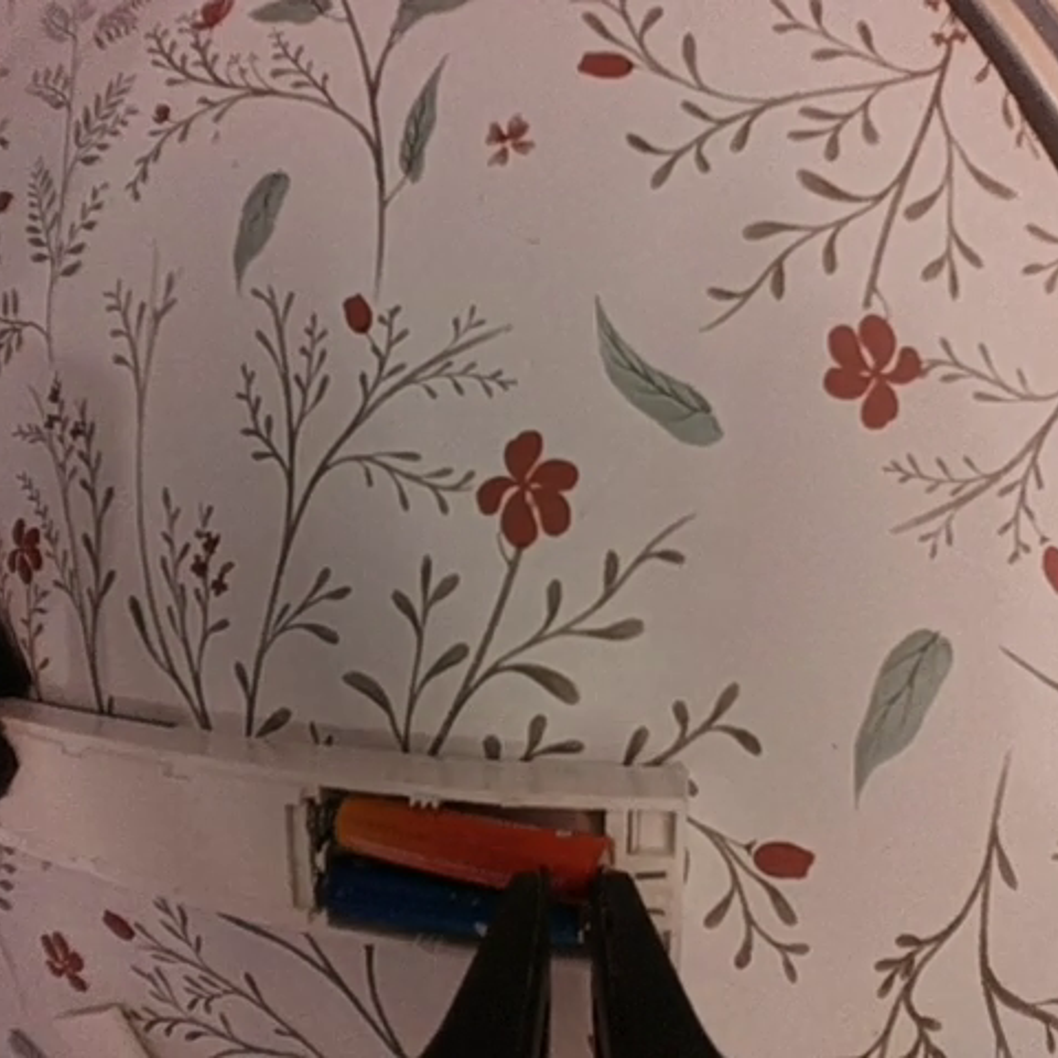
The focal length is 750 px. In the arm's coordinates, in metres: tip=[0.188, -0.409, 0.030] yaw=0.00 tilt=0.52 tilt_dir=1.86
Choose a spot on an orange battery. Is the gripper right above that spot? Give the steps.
Orange battery: at (479, 849)
Where the gripper would land: (591, 853)
Gap right in the picture ≈ -0.014 m
Gap up in the picture ≈ 0.006 m
Picture right, in the arm's axes = (cos(yaw), sin(yaw)) = (cos(0.00), sin(0.00)) = (1.000, 0.000)
Picture up, in the arm's axes = (-sin(yaw), cos(yaw)) = (0.000, 1.000)
Move = gap right × picture right + gap up × picture up = -0.014 × (1.000, 0.000) + 0.006 × (0.000, 1.000) = (-0.014, 0.006) m
Goal = tip + move = (0.188, -0.409) + (-0.014, 0.006) = (0.174, -0.403) m
Distance to move = √((-0.014)² + 0.006²) = 0.015 m
Lined up (within 0.02 m)? 0.015 < 0.02, so yes
